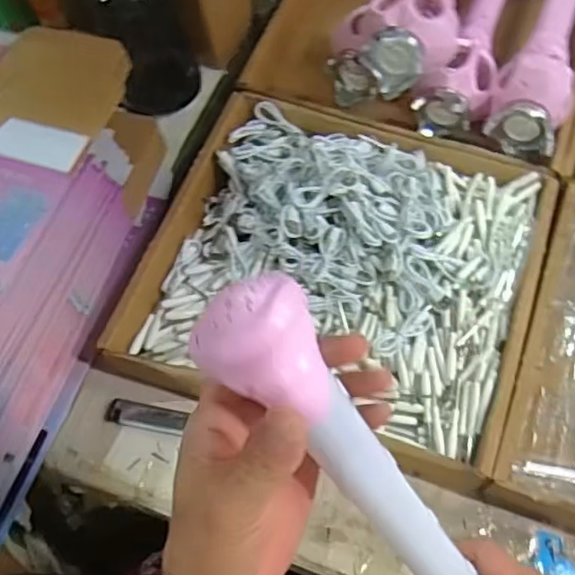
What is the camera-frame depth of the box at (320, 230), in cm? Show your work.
Edges: (149, 244), (517, 374)
Physical span across the view ≈ 40.3 cm
Span in the image = √((517 - 149)² + (374 - 244)²) = 390 px
Focal length ≈ 620 px
Distance from the camera = focal length × physical span / span in the image = 620 × 40.3 / 390 = 64.1 cm
